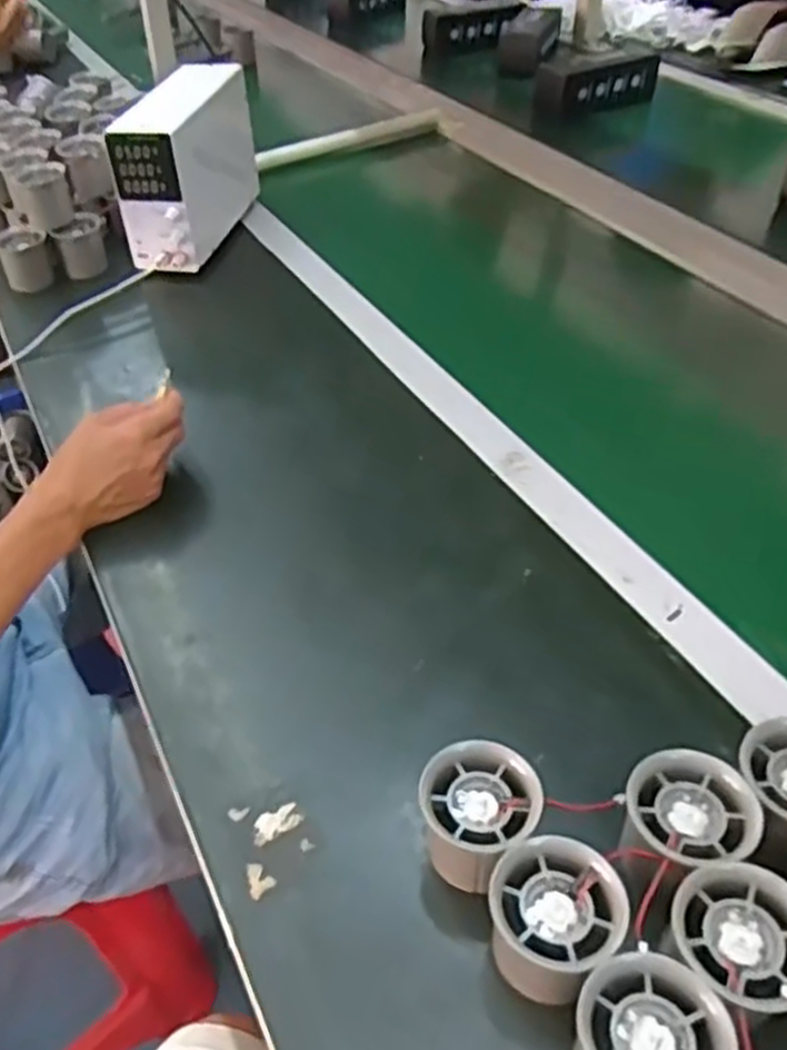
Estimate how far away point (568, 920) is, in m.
0.364
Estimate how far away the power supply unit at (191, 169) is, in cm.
93.7
